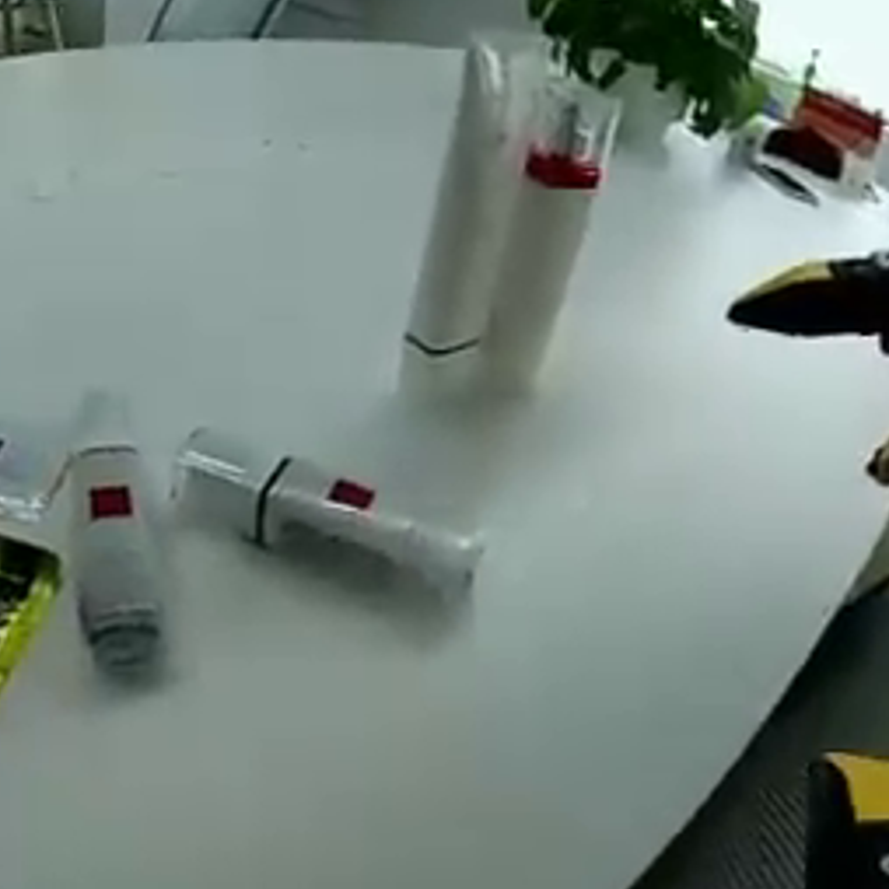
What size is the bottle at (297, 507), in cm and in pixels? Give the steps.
True size ≈ 12.5 cm
Opposite edges: (176, 463), (475, 573)
Size in pixels = sqrt((475 - 176)^2 + (573 - 463)^2) = 319 px
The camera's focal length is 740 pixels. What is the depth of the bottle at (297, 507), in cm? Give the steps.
Distance = focal length * true size / size in pixels = 740 * 12.5 / 319 = 29.0 cm
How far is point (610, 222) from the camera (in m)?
0.675
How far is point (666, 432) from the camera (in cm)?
40.1
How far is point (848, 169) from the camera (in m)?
1.239
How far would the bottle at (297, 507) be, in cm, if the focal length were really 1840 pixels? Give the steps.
Distance = focal length * true size / size in pixels = 1840 * 12.5 / 319 = 72.1 cm
